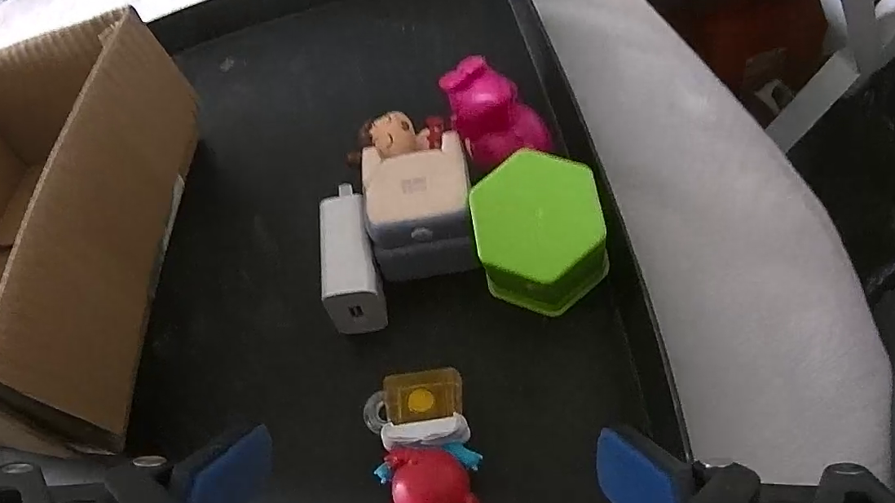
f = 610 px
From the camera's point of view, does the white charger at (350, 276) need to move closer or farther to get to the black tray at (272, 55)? farther
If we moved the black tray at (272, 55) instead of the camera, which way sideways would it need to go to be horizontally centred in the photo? right
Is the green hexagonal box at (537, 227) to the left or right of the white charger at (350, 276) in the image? right
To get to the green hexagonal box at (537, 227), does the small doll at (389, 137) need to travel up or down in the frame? down
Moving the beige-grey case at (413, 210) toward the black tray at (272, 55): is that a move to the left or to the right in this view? left
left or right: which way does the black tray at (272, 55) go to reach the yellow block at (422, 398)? right
